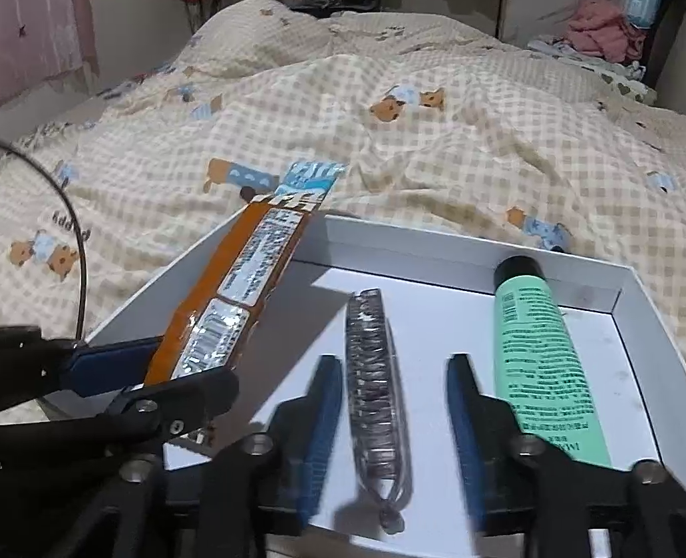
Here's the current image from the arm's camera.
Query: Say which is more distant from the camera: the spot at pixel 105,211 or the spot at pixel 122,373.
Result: Probably the spot at pixel 105,211.
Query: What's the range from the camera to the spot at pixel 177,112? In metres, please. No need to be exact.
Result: Depth: 0.54m.
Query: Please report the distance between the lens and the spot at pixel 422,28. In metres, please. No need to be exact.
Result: The depth is 0.94m.
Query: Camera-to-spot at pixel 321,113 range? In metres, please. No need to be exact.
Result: I'd say 0.40m.
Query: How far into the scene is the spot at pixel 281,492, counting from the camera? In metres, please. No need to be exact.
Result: Looks like 0.07m.
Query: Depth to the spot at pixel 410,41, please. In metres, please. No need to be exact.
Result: Looks like 0.90m.
